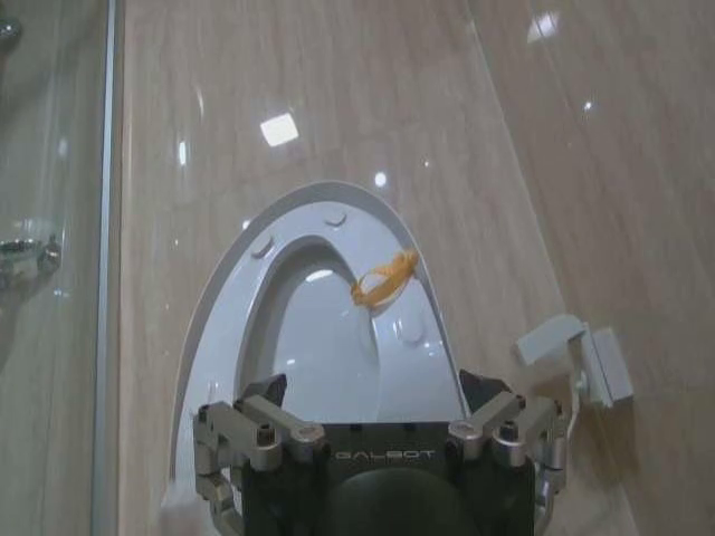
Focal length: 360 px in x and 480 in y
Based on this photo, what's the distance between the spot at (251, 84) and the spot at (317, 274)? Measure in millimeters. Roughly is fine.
731
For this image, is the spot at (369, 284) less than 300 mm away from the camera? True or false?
false
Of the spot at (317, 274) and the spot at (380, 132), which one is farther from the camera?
spot at (380, 132)
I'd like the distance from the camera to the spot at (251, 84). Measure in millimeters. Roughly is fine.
1103
